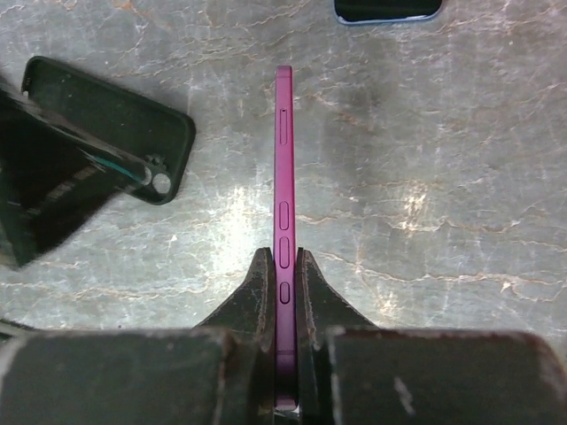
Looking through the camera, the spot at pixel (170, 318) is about 33.2 centimetres away.
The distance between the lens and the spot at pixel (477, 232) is 26.3 centimetres.
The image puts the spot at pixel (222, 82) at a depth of 28.5 centimetres.
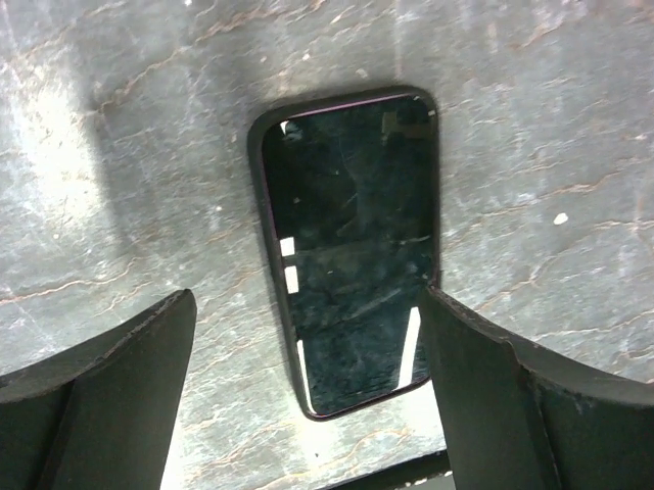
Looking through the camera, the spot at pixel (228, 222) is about 17.3 centimetres away.
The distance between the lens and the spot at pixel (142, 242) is 16.5 centimetres.
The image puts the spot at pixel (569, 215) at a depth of 23.2 centimetres.
